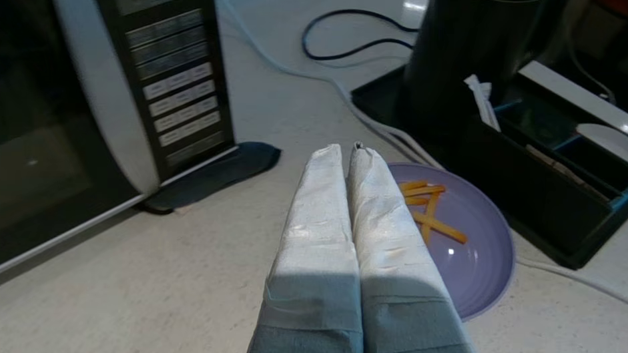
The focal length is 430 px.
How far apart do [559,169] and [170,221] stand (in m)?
0.411

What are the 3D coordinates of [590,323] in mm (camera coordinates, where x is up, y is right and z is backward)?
(-143, 269, -424)

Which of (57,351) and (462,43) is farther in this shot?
(462,43)

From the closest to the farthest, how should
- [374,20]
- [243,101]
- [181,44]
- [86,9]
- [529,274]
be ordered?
[86,9], [181,44], [529,274], [243,101], [374,20]

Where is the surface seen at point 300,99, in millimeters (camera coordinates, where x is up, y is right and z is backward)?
(110, -21, -619)

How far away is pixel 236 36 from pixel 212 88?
30.9cm

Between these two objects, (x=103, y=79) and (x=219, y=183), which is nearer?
(x=103, y=79)

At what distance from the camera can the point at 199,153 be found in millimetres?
475

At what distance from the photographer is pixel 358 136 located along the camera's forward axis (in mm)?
578

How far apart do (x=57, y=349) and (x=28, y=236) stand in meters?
0.109

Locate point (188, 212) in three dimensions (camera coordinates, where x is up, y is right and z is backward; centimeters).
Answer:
(-4.1, -14.6, -49.0)

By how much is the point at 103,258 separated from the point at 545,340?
450 mm

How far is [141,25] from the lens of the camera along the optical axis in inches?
13.28

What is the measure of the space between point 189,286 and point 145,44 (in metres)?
0.234

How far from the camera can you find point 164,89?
1.277 feet

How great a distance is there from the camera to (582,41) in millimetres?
1608

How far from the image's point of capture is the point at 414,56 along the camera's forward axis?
1.777 feet

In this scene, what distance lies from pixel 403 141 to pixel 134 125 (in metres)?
0.336

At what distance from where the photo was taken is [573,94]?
2.003 ft

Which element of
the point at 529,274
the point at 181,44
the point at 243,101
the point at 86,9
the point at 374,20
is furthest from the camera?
the point at 374,20

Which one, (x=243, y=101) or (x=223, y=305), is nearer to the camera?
(x=223, y=305)

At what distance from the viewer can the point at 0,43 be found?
0.943 feet

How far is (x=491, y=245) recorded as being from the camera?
461 mm
